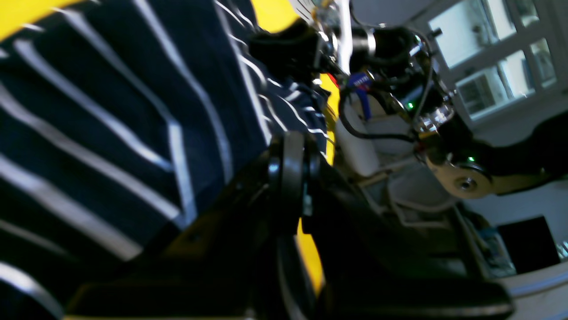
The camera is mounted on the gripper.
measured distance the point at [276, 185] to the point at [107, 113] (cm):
12.0
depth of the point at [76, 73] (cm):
13.2
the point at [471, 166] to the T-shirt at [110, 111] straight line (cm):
37.0
